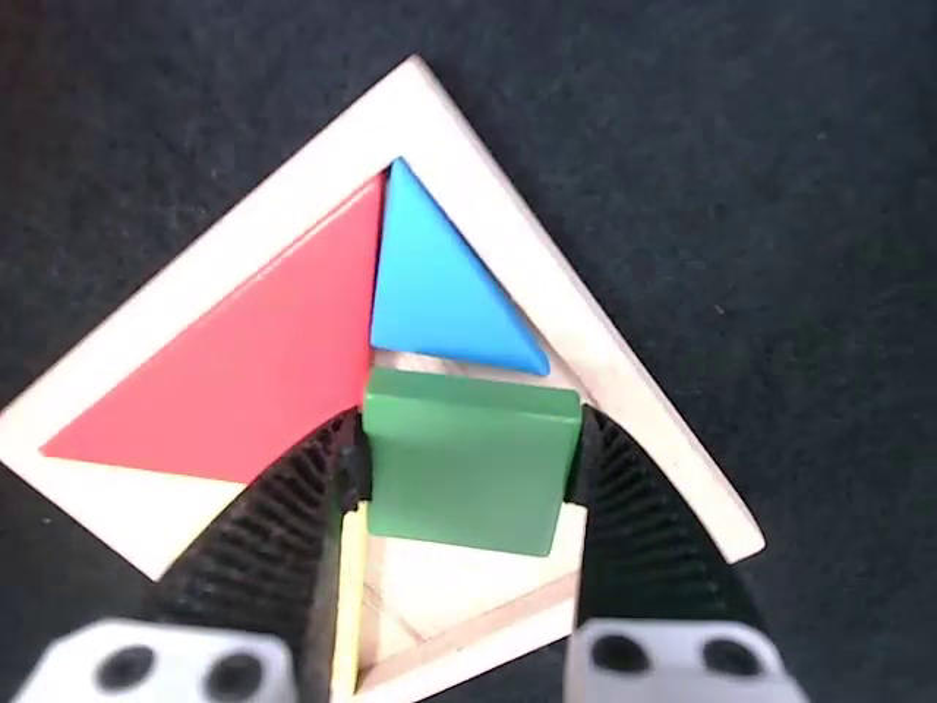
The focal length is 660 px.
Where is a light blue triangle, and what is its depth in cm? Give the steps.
Position in the image: (439, 293)
Edges: (372, 343), (481, 259)
Span in the image = √((481 - 372)² + (343 - 259)²) = 138 px
True span ≈ 2.8 cm
Distance = focal length · true span / span in the image = 660 · 2.8 / 138 = 13.4 cm
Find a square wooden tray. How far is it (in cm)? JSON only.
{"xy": [608, 343], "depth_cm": 13.4}
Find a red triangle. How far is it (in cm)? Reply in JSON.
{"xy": [251, 381], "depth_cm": 14.2}
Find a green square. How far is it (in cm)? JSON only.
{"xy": [464, 462], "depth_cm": 12.3}
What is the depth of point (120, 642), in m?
0.076
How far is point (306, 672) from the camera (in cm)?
7.8
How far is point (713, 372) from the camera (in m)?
0.139
